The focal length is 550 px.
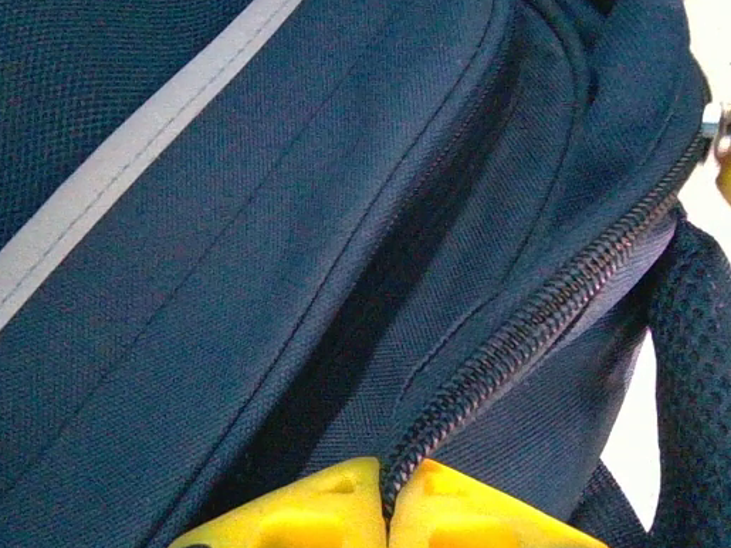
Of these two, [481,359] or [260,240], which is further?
[260,240]

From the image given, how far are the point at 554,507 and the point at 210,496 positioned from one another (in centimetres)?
7.2

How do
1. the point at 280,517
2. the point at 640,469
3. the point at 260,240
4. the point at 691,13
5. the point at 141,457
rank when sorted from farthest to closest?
the point at 691,13 → the point at 640,469 → the point at 260,240 → the point at 141,457 → the point at 280,517

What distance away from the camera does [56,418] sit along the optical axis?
0.101 metres

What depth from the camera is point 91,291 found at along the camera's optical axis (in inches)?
4.38

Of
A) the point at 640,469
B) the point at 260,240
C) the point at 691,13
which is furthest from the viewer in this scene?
the point at 691,13

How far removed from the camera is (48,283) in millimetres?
112

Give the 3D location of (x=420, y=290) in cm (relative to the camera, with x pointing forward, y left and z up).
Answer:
(12.7, -1.3, -0.4)

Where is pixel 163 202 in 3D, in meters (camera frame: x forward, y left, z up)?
(0.119, 0.043, 0.015)

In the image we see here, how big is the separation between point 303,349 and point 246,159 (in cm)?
4.6

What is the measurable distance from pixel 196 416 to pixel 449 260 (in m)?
0.065

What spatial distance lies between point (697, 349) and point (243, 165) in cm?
10.6

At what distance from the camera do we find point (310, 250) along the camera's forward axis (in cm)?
11.5

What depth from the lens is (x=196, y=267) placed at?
11.4cm

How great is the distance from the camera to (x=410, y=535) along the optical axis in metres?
0.065

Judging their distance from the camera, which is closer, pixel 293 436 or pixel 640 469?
pixel 293 436

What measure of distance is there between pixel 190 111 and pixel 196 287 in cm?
4.3

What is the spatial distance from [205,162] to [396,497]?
0.083 m

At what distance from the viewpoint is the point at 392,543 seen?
0.213 feet

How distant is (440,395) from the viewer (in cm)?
8.4

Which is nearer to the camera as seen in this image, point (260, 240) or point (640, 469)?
point (260, 240)

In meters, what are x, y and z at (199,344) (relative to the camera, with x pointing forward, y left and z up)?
(0.107, 0.032, -0.014)

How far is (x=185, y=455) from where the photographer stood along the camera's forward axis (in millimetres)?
97
